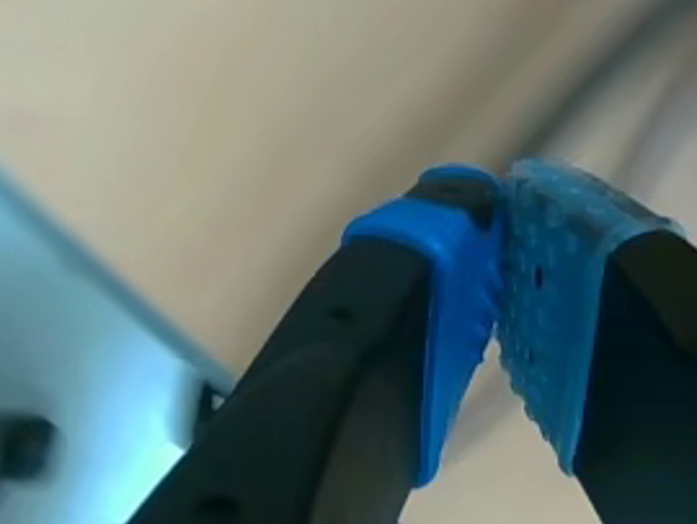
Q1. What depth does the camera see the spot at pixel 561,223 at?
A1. 10.8 centimeters

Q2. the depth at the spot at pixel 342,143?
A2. 34.4 centimeters

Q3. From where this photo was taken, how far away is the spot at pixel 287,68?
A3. 33.3 centimeters

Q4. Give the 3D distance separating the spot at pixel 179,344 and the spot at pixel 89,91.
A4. 9.3 centimeters

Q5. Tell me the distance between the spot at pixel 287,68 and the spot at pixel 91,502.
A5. 97.0 centimeters

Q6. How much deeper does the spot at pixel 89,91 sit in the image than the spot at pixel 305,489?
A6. 25.5 centimeters

